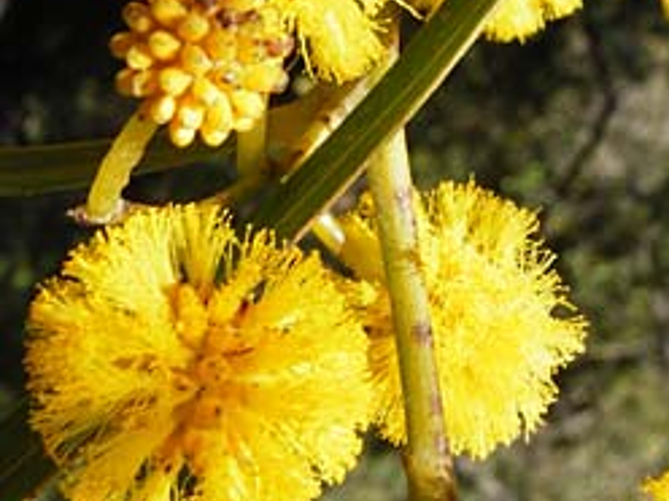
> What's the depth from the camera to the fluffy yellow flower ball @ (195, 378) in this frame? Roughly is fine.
0.09 metres
